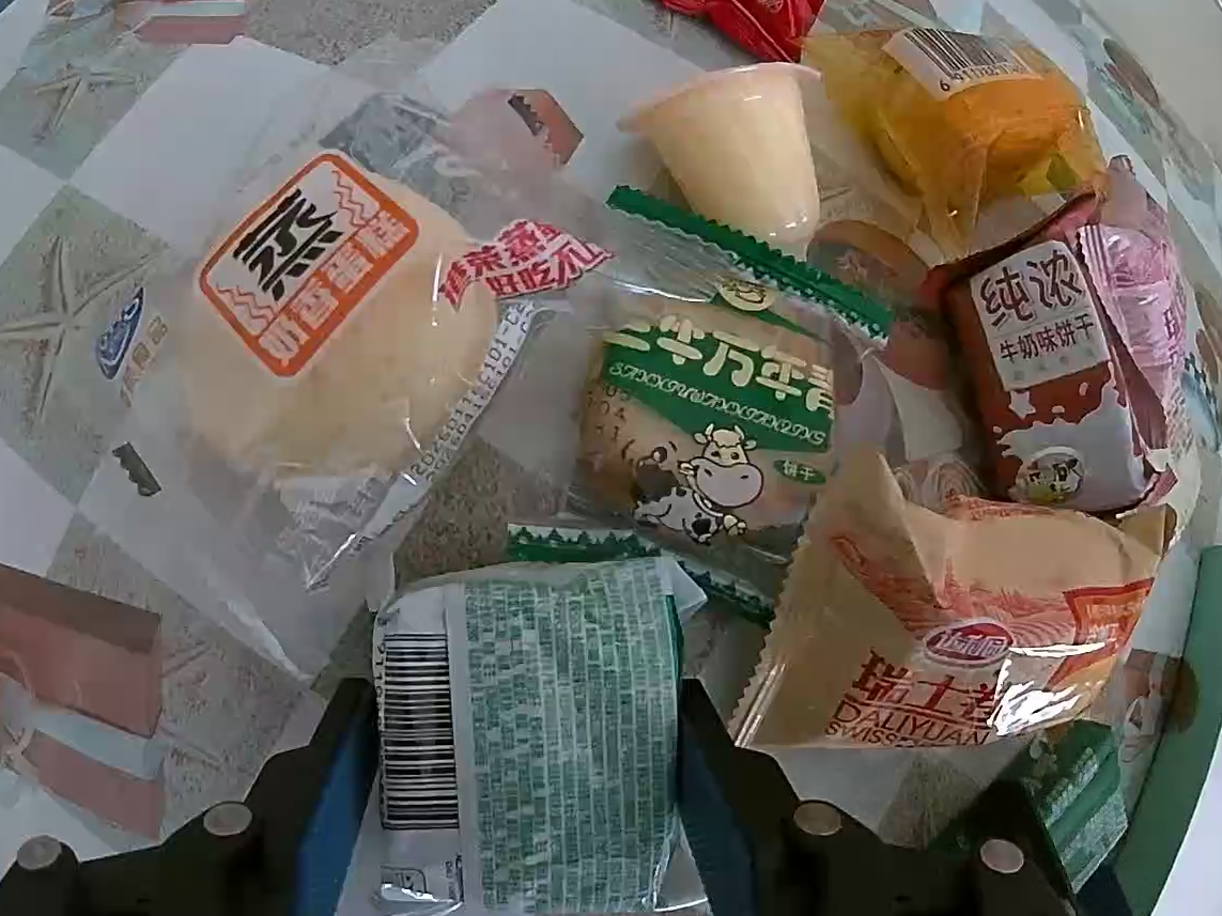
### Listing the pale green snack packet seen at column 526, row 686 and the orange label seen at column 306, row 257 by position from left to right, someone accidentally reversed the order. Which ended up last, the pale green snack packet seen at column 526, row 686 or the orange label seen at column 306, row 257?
The orange label.

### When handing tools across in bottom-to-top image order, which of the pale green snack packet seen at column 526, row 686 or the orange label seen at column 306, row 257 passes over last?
The orange label.

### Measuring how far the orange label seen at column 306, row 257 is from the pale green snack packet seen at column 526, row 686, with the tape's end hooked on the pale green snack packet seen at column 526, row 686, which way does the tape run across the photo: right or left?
Left.

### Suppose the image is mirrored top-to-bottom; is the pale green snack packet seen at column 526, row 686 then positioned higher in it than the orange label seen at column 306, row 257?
Yes.

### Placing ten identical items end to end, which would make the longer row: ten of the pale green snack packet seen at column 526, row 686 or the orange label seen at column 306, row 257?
The pale green snack packet.

